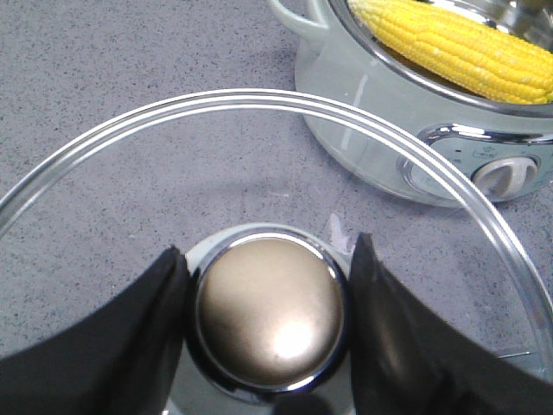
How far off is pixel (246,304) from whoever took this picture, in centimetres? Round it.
11cm

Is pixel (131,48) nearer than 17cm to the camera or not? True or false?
false

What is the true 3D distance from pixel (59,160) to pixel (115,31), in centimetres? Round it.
33cm

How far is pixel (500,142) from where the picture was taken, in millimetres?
261mm

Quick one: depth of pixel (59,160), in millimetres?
165mm

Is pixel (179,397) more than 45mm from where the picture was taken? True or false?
true

